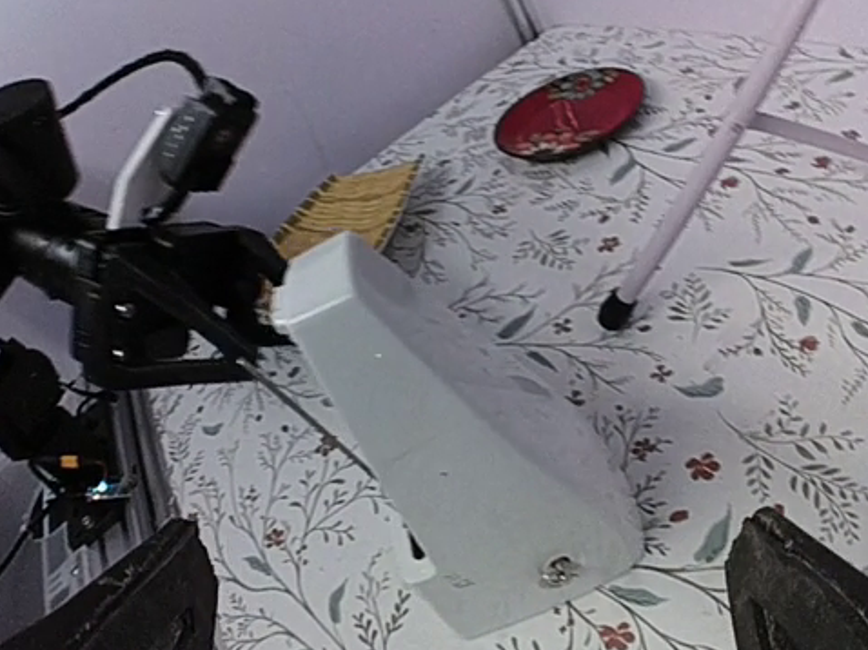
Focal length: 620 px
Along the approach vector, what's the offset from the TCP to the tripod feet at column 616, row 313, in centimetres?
25.3 cm
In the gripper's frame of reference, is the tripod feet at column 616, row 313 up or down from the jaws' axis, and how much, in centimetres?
down 11.0 cm
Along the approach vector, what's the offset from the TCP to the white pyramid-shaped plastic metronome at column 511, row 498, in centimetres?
9.6 cm
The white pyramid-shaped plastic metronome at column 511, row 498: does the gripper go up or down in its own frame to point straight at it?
down
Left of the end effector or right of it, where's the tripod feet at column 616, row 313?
right
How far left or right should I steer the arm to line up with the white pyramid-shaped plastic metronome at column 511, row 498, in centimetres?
right 1.7 cm
